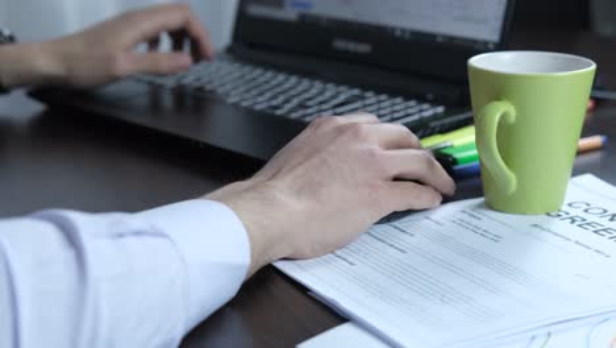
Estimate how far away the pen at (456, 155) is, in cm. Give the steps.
Edge pixels: (436, 158), (477, 150)
Physical size across the view ≈ 3.2 cm
Size in the image = √((477 - 436)² + (158 - 150)²) = 42 px
Focal length ≈ 1460 px
Depth = focal length · physical size / size in the image = 1460 · 3.2 / 42 = 111.2 cm
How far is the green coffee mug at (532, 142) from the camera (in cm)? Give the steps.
Edge pixels: (531, 51), (531, 214)
Physical size across the view ≈ 11.5 cm
Size in the image = 214 - 51 = 163 px
Depth = focal length · physical size / size in the image = 1460 · 11.5 / 163 = 103.0 cm
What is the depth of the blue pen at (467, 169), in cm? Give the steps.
Edge pixels: (451, 175), (480, 168)
Physical size across the view ≈ 2.3 cm
Size in the image = √((480 - 451)² + (175 - 168)²) = 30 px
Depth = focal length · physical size / size in the image = 1460 · 2.3 / 30 = 111.9 cm
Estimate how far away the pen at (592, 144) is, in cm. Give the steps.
Edge pixels: (577, 146), (607, 140)
Physical size across the view ≈ 2.4 cm
Size in the image = √((607 - 577)² + (146 - 140)²) = 31 px
Depth = focal length · physical size / size in the image = 1460 · 2.4 / 31 = 113.0 cm
